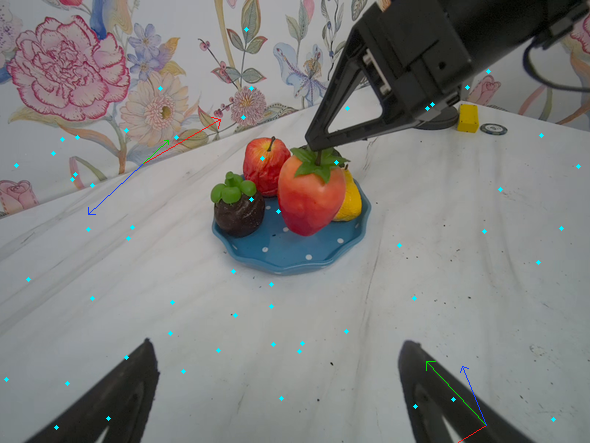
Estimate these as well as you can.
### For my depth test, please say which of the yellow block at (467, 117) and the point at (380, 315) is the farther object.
the yellow block at (467, 117)

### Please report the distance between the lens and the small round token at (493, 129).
about 470 millimetres

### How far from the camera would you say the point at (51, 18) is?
about 317 millimetres

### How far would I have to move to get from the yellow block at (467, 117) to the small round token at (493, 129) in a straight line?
about 46 millimetres

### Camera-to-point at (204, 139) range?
about 529 millimetres

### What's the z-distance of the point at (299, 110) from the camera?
about 641 millimetres

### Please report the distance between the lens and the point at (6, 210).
about 385 millimetres

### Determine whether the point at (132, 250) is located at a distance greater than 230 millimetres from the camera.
yep

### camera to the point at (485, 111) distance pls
about 530 millimetres

